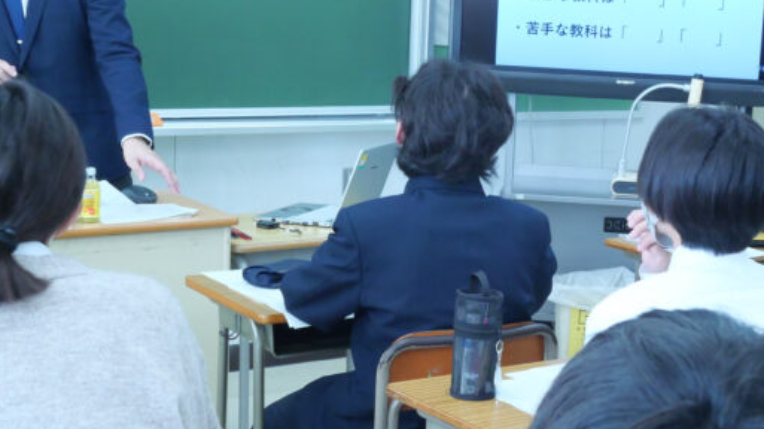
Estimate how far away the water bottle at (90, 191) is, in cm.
346.3
